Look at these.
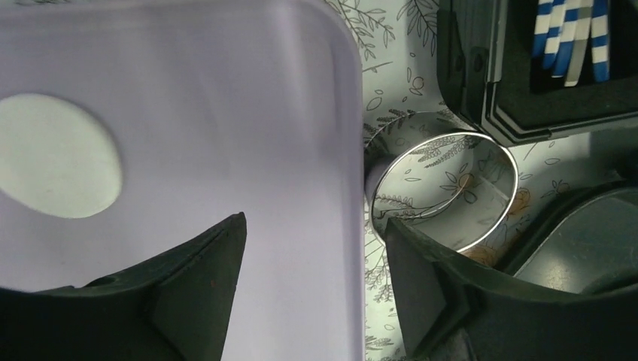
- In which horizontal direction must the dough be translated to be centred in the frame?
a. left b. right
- b. right
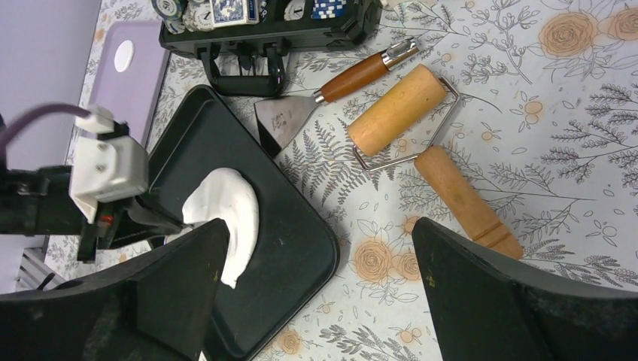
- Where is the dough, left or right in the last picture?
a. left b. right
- a. left
